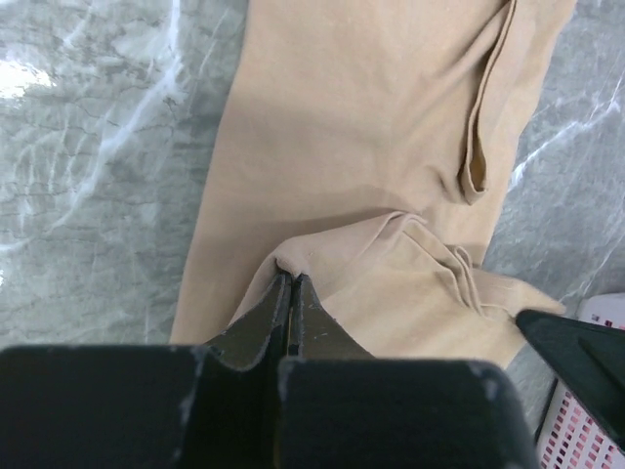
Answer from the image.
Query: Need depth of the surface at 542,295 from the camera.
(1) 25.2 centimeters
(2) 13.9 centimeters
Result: 1
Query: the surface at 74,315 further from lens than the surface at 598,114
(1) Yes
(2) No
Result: 2
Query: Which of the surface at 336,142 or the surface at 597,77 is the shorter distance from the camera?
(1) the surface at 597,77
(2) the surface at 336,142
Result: 2
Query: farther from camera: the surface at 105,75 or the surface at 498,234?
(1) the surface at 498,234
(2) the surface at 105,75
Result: 1
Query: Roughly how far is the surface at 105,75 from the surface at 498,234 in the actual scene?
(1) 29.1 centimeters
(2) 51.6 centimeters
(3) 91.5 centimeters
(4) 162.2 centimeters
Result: 1
